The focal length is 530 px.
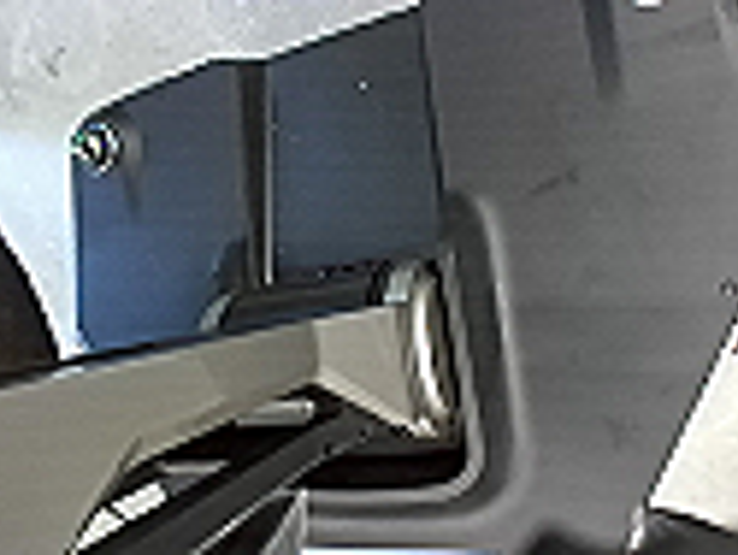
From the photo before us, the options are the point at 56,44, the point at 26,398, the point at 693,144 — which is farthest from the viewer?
the point at 56,44

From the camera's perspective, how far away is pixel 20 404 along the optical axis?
0.480 feet

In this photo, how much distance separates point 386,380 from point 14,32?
3.676 feet

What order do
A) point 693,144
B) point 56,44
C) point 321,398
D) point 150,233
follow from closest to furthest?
point 321,398, point 693,144, point 150,233, point 56,44

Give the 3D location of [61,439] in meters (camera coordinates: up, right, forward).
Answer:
(-0.045, -0.085, 0.154)

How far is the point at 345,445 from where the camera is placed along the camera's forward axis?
284 mm

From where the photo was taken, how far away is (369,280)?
34.8 centimetres

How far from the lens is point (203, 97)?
556mm

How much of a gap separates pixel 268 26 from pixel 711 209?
674 millimetres

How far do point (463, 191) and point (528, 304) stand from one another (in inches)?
3.85

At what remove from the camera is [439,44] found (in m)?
0.430

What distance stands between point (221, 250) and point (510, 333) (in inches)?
11.76

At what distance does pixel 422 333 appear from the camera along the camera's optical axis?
0.336m

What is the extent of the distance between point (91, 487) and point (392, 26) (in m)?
0.422

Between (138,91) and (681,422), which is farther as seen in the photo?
(138,91)

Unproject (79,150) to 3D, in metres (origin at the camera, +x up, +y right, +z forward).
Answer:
(0.137, -0.311, 0.596)

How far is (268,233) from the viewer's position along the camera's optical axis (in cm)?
52.3

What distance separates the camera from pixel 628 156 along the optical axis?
0.365 metres

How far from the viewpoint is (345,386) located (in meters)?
0.284

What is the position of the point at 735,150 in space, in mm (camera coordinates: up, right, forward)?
(84, 241, 339)

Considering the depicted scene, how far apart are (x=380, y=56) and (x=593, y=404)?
0.335 metres

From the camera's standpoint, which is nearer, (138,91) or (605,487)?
(605,487)

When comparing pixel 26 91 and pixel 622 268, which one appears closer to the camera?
pixel 622 268
